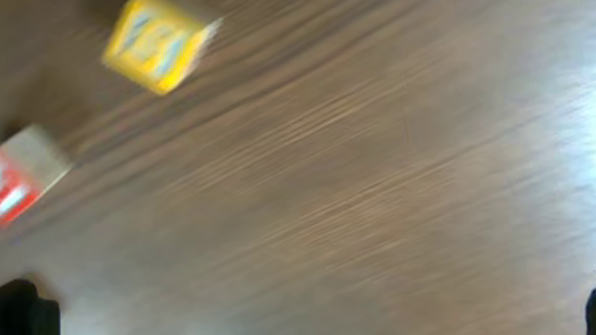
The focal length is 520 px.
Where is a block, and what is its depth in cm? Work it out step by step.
Position in the image: (167, 27)
Opposite edges: (121, 18), (198, 60)
Size in the image = √((198 - 121)² + (60 - 18)²) = 88 px
True size ≈ 3.5 cm
Distance = focal length × true size / size in the image = 520 × 3.5 / 88 = 20.7 cm
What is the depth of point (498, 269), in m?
0.27
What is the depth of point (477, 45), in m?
0.23
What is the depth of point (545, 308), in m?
0.28
